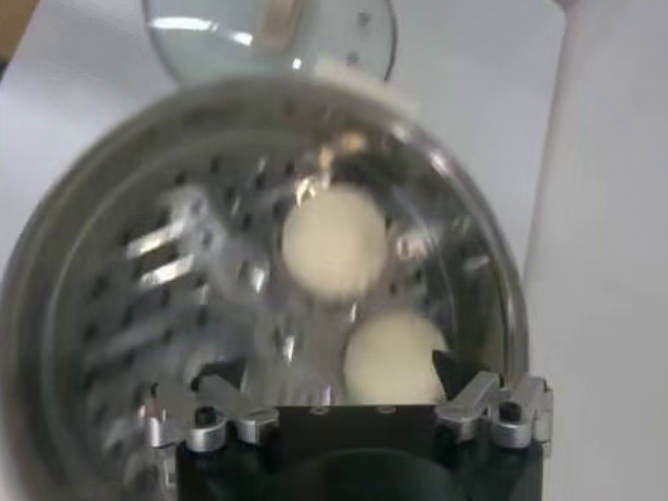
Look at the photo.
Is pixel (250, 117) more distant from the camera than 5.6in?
Yep
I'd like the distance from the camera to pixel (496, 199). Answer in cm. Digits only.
56.4
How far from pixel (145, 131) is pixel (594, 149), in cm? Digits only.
50.9
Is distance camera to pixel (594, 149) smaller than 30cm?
Nope
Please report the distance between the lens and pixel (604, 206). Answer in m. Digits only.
0.509
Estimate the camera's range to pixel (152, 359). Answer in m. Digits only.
0.286
